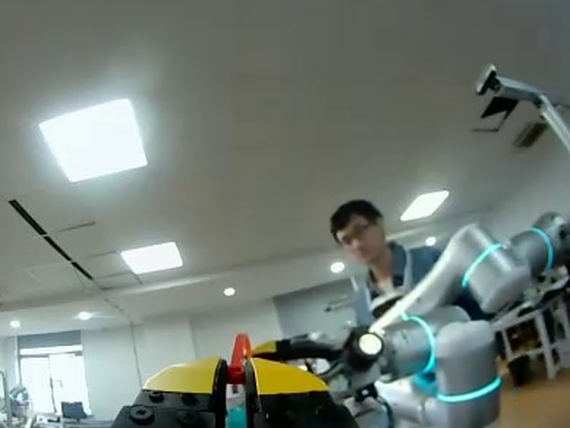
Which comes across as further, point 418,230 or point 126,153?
point 418,230

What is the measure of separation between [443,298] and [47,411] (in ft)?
21.536

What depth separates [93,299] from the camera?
3.422m

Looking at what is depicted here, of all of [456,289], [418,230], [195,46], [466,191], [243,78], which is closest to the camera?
[456,289]

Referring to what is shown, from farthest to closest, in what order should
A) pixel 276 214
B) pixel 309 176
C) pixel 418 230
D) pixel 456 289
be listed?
pixel 418 230 → pixel 276 214 → pixel 309 176 → pixel 456 289

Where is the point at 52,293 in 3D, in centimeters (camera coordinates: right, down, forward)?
(-301.7, 104.4, 312.7)

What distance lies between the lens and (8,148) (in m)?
1.326

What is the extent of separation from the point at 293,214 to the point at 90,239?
2128mm

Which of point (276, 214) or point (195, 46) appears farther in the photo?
point (276, 214)

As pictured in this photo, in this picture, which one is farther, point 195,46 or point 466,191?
point 466,191

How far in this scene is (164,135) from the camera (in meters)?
1.846

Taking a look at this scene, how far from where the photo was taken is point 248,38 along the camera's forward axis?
1.460m

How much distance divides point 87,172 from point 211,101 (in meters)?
0.960

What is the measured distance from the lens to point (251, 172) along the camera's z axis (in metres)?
2.501

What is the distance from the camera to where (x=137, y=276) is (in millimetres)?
3455

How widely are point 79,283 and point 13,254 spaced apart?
109.8cm

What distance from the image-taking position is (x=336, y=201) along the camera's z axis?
3.441 metres

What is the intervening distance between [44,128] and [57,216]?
1.025m

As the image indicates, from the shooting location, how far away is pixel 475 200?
5116 mm

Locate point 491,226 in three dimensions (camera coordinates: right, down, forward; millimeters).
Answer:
(4378, 207, 5480)

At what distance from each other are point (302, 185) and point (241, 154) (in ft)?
2.744

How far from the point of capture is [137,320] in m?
4.655

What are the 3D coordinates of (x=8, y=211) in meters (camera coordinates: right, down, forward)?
(-2.174, -0.045, 1.736)
